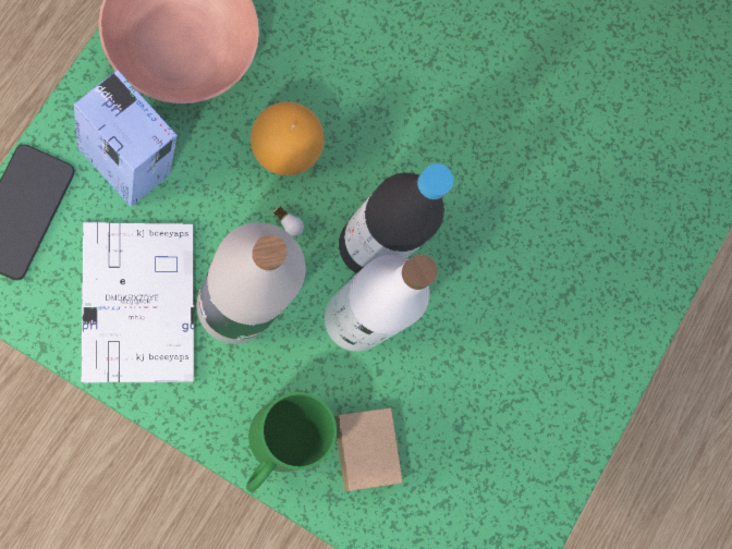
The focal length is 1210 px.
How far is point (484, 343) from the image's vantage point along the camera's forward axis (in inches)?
56.13

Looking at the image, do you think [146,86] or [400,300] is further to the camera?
[146,86]

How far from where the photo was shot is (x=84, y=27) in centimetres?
218.3

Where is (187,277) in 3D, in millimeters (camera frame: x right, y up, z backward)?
(-201, -3, -1356)

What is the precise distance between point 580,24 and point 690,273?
0.340 m

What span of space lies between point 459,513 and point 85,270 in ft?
1.652

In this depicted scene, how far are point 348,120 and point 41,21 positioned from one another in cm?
96.1

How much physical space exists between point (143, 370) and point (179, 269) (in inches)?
4.76

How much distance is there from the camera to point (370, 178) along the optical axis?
1.434 m

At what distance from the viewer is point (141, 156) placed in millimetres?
1221

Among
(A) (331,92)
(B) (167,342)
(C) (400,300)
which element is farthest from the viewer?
(A) (331,92)

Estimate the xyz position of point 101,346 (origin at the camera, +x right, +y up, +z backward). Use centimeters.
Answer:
(-29.1, -8.0, -132.2)

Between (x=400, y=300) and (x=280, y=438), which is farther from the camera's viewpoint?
(x=280, y=438)

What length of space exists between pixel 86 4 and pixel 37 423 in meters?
0.763

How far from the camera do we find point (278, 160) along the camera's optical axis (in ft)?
4.433

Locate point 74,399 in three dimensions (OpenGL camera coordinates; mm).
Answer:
(-500, -214, -2059)

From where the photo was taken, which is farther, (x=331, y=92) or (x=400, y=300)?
(x=331, y=92)

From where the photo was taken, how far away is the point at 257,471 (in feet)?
4.311

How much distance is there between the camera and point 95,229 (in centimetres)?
134.4

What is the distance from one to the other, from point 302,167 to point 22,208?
12.45 inches

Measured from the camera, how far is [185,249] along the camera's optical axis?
53.58 inches

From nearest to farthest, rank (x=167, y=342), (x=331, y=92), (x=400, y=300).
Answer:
(x=400, y=300), (x=167, y=342), (x=331, y=92)

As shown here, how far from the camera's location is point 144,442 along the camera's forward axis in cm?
207.0
